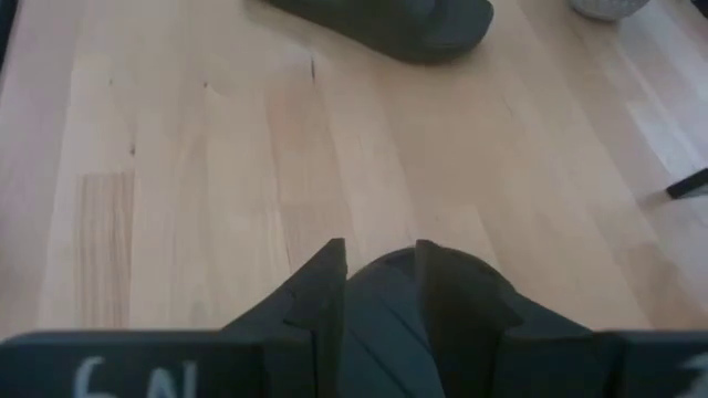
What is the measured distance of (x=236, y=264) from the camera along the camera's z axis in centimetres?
23.0

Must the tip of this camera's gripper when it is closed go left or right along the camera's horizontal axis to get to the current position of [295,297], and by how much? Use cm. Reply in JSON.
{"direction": "left", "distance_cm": 2.1}

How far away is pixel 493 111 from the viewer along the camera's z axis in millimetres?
315

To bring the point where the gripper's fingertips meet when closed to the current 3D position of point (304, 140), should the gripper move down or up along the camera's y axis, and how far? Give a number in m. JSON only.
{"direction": "up", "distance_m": 0.062}

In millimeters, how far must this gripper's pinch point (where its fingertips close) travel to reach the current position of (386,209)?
152

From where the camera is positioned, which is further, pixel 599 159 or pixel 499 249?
pixel 599 159

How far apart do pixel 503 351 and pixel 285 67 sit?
0.971ft

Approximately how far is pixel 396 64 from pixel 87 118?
0.25 m

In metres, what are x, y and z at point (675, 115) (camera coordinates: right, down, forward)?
(0.312, -0.079, 0.342)

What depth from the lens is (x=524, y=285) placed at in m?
0.25

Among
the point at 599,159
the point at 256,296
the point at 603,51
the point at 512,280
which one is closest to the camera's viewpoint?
the point at 256,296

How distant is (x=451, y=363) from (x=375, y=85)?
10.54 inches

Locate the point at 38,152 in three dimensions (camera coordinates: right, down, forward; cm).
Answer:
(-22.0, -3.1, 24.8)

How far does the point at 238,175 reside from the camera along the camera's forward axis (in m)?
0.26

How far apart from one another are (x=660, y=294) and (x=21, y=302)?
0.42m

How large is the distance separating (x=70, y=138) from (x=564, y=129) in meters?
0.40

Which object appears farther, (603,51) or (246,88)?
(603,51)

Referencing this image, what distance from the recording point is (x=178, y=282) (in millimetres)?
221

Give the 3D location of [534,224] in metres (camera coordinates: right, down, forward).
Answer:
(0.138, 0.021, 0.269)

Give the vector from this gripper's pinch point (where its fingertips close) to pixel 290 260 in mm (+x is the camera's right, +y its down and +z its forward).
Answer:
(-51, 23, 126)

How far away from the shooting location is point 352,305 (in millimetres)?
178

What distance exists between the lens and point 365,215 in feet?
0.84

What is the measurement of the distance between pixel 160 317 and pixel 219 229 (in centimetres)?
6.2

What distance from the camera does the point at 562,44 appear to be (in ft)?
1.21

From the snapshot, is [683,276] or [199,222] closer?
[199,222]

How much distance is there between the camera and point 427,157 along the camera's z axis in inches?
11.19

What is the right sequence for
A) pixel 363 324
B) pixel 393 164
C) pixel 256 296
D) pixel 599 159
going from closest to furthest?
pixel 363 324 < pixel 256 296 < pixel 393 164 < pixel 599 159
